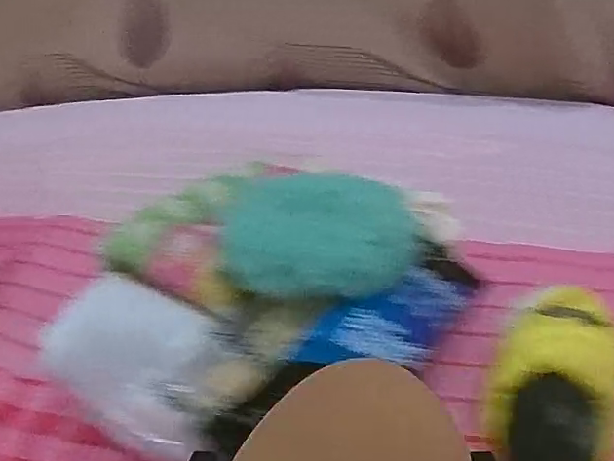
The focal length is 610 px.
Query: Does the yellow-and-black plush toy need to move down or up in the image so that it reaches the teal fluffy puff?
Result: up
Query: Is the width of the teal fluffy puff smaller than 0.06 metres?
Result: no
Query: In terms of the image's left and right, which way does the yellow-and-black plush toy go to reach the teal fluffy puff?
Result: left
